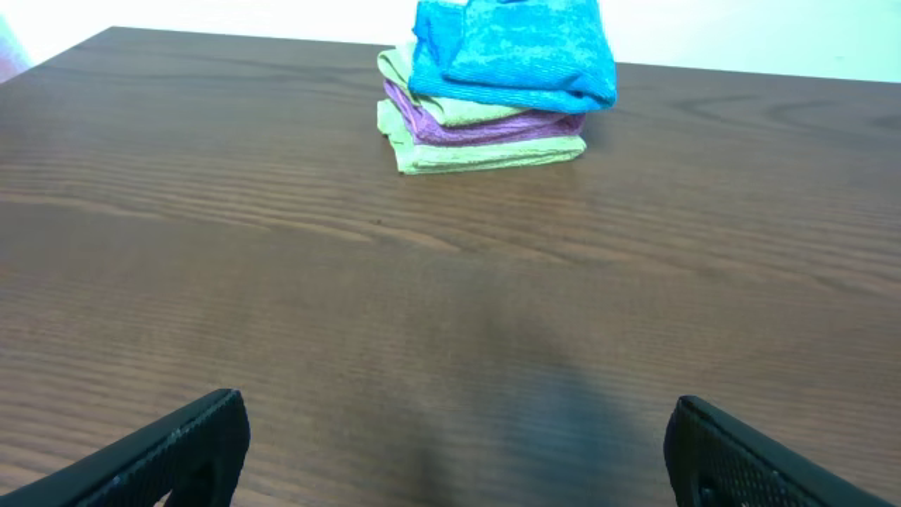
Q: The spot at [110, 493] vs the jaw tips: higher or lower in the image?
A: lower
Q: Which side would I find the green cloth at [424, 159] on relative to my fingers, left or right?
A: left
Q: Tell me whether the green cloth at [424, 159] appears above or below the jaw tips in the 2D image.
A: above
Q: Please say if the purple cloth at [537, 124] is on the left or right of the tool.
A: right
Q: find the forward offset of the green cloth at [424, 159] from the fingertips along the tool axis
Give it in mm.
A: 286 mm
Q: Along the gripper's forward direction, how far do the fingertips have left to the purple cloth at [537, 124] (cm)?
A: 29.7 cm
